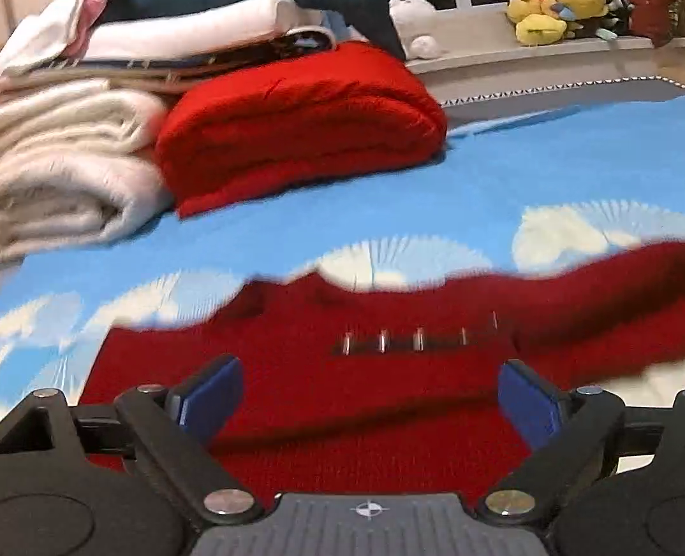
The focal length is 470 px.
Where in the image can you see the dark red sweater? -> <312, 392>
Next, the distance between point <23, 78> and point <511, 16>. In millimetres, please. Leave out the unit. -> 1460
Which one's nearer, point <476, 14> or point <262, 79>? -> point <262, 79>
